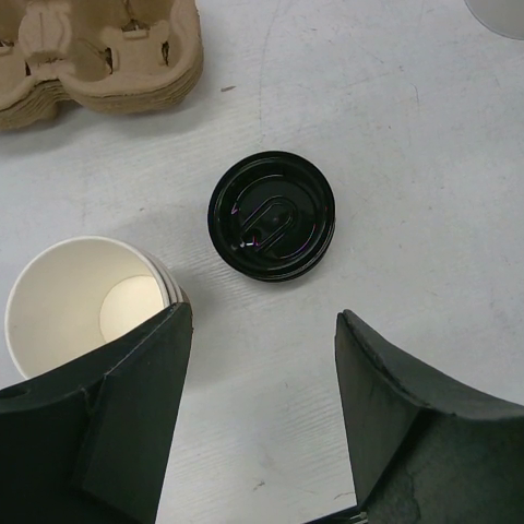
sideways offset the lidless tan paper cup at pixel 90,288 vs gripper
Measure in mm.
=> 119 millimetres left.
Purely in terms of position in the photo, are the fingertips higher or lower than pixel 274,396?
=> Higher.
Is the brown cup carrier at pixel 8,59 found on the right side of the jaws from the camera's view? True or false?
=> False.
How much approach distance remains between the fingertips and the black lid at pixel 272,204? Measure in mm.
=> Approximately 149 millimetres.
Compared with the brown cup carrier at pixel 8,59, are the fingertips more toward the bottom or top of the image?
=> Bottom.
